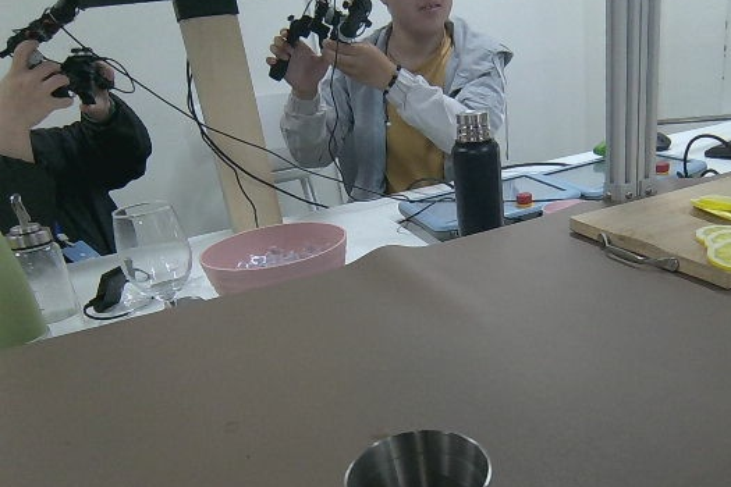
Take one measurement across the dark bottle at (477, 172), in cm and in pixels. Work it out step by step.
Physical size ≈ 6.6 cm
Endpoints: (455, 174), (501, 171)
Size in pixels = √((501 - 455)² + (174 - 171)²) = 46 px
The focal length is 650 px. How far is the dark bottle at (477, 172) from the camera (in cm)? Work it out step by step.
Depth = focal length × physical size / size in pixels = 650 × 6.6 / 46 = 93.3 cm
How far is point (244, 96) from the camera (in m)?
1.192
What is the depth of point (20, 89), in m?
1.096
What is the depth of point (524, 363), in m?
0.500
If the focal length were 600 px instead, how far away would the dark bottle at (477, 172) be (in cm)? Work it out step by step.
Depth = focal length × physical size / size in pixels = 600 × 6.6 / 46 = 86.1 cm
